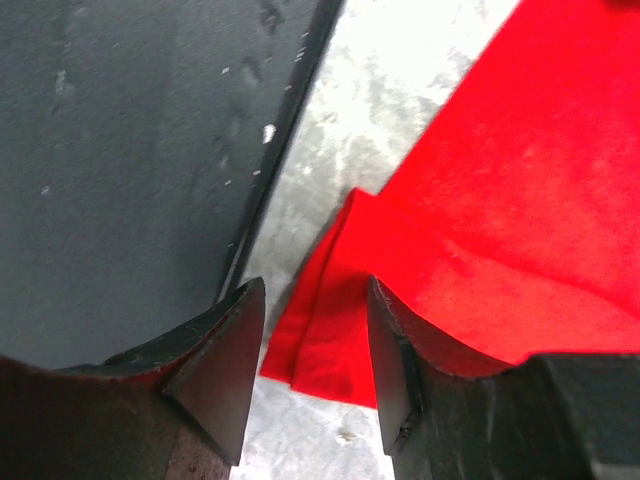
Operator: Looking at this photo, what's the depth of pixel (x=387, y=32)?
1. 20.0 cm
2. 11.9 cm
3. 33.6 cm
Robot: 2
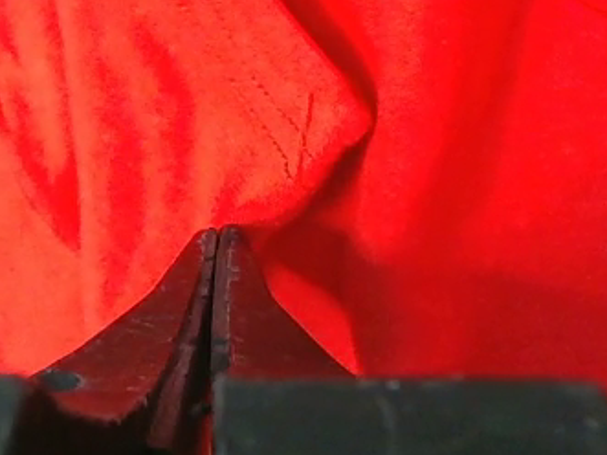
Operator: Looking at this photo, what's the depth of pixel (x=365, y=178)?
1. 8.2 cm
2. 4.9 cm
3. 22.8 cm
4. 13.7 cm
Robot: 4
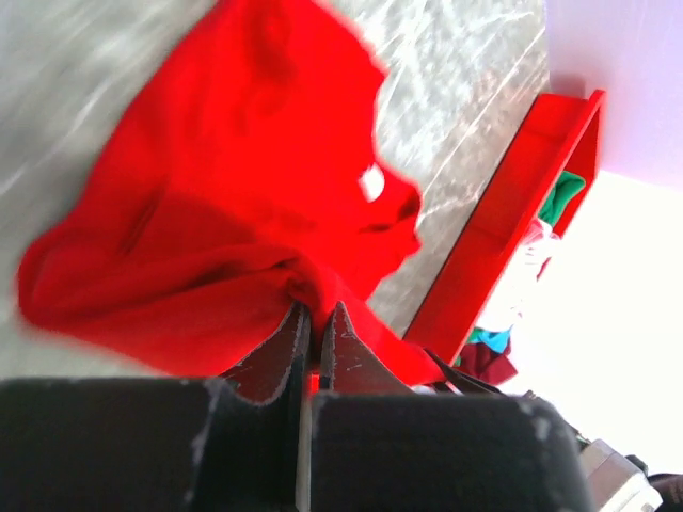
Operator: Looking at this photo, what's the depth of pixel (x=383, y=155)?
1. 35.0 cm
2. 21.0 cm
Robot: 1
